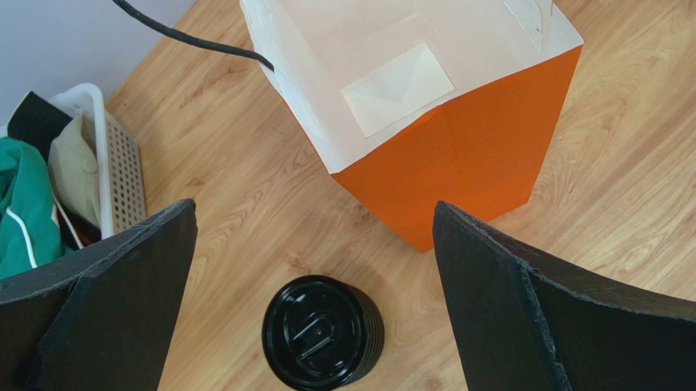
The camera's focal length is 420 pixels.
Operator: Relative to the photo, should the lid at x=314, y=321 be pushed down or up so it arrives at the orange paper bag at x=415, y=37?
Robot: up
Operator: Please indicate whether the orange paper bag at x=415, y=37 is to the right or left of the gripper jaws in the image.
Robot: right
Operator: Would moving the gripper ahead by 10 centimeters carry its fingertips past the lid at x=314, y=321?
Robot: yes
